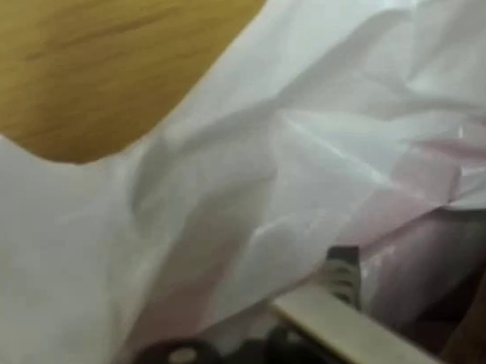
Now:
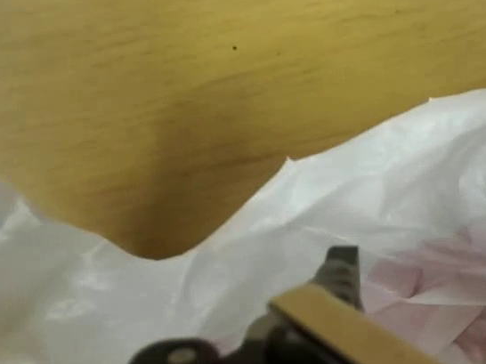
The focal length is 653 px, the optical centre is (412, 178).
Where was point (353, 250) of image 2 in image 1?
on the gripper
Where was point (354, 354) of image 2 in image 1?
on the gripper
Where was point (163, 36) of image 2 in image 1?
out of view
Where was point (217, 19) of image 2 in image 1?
out of view
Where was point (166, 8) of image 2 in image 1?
out of view
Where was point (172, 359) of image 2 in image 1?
on the gripper
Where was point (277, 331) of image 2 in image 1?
on the gripper
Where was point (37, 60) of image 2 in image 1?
out of view
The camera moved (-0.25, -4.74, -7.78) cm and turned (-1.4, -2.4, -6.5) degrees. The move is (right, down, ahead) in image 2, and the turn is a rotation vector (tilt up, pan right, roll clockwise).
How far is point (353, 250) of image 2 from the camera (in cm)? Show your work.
In image 1: it moves with the camera, so can't triangulate
Depth by eye ≈ 14.7 cm
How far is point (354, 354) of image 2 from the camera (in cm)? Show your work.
In image 1: it moves with the camera, so can't triangulate
Depth by eye ≈ 9.8 cm
